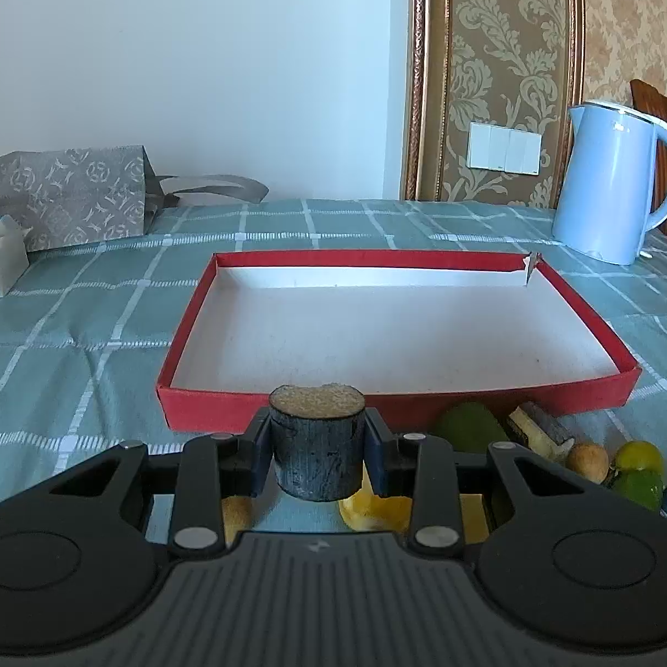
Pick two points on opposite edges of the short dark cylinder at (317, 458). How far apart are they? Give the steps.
True span ≈ 4.0 cm
Endpoints: (316, 387), (319, 501)
Span in pixels = √((319 - 316)² + (501 - 387)²) = 114 px
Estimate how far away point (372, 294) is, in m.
0.37
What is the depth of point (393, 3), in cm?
60.1
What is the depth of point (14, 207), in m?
0.41
